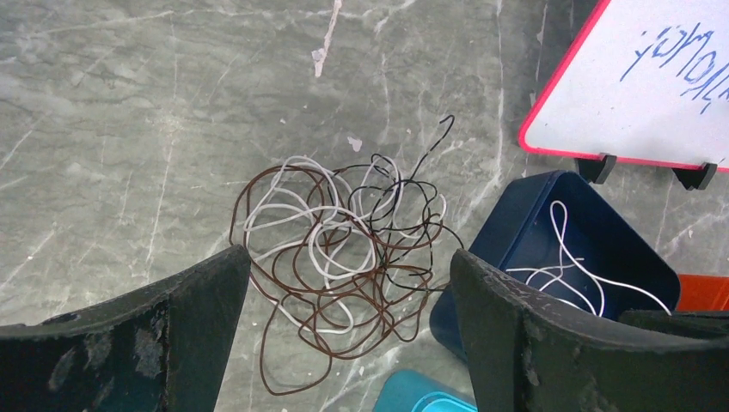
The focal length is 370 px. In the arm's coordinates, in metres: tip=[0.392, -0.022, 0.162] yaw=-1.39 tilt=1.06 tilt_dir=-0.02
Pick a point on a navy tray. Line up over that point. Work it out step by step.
Navy tray: at (515, 244)
Spot straight below the gripper: (296, 254)
Offset right in the picture: about 0.169 m
Offset up in the picture: about 0.011 m
Picture right, in the arm's axes = (cos(yaw), sin(yaw)) = (cos(-1.39), sin(-1.39)) = (0.180, -0.984)
Picture up, in the arm's axes = (-sin(yaw), cos(yaw)) = (0.984, 0.180)
Move = offset right * picture right + offset up * picture up = 0.169 * (0.180, -0.984) + 0.011 * (0.984, 0.180) = (0.041, -0.164) m
Target = tip + move = (0.392, -0.022) + (0.041, -0.164) = (0.433, -0.186) m
Distance to move = sqrt(0.041^2 + (-0.164)^2) = 0.169 m
Lined up to begin with (within 0.02 m)? 0.169 >= 0.02, so no
